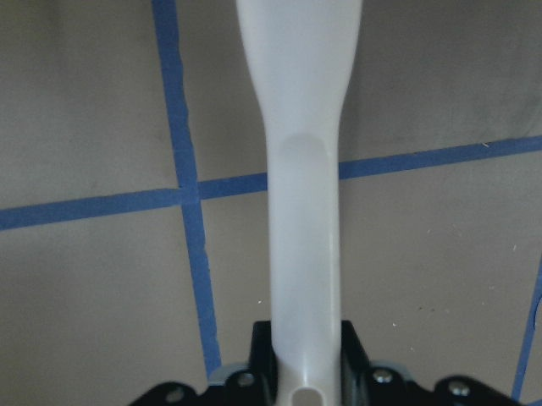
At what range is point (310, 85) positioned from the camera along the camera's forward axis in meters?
0.116

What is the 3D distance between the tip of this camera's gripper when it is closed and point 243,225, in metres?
0.074

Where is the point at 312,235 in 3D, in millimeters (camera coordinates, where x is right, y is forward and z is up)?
(12, 122, -10)

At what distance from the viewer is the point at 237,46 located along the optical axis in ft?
0.592

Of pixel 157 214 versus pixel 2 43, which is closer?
pixel 2 43

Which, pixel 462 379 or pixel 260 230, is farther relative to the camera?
pixel 260 230

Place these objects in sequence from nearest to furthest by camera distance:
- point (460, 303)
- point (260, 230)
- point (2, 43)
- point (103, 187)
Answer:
point (2, 43), point (103, 187), point (260, 230), point (460, 303)

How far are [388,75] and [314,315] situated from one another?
13.8 centimetres

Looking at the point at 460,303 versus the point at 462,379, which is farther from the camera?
the point at 460,303

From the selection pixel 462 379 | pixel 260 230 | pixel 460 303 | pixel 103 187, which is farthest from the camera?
pixel 460 303

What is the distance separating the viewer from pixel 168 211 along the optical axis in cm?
19.8

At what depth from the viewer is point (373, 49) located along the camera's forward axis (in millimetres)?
197

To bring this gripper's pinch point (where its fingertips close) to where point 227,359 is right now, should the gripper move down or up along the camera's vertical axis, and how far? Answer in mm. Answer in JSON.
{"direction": "down", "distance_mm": 37}

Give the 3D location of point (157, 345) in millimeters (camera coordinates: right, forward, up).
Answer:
(-65, 223, -80)

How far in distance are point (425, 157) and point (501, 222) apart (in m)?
0.081

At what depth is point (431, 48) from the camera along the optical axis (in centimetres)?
20.5

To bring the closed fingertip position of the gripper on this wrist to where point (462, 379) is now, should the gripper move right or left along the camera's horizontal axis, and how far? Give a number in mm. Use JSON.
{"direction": "right", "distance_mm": 39}

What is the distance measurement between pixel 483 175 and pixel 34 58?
9.68 inches

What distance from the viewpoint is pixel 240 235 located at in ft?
0.698

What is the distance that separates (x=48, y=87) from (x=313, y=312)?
143 mm

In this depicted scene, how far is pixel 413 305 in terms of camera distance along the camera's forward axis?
0.264 metres

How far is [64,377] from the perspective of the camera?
0.214 m

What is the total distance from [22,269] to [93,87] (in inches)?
3.72

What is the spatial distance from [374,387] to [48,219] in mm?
160

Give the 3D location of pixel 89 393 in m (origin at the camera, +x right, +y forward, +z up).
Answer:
(-0.103, 0.221, -0.107)

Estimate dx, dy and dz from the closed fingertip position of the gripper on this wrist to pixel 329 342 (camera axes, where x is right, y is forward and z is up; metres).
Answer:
(0.006, -0.034, 0.014)

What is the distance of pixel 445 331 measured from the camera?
0.919 feet
